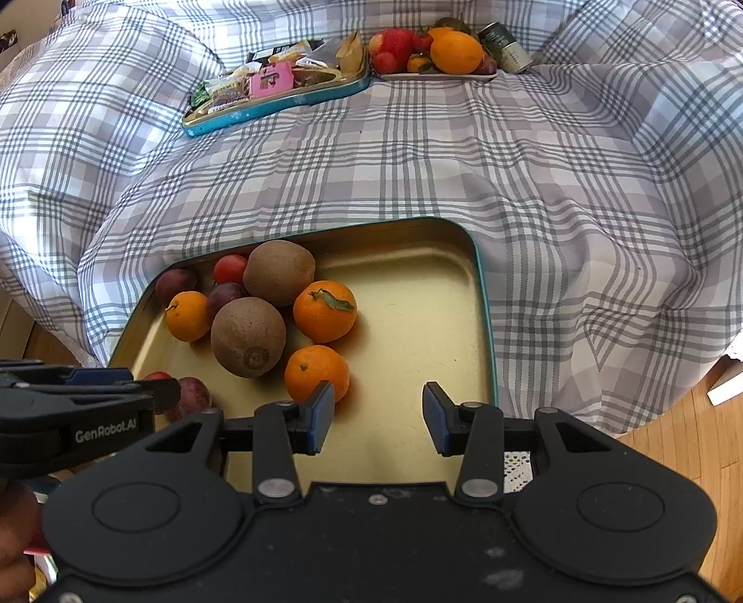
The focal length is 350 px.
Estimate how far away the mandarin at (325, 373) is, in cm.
21.4
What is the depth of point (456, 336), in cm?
23.8
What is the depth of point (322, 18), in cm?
47.4
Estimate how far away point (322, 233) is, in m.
0.265
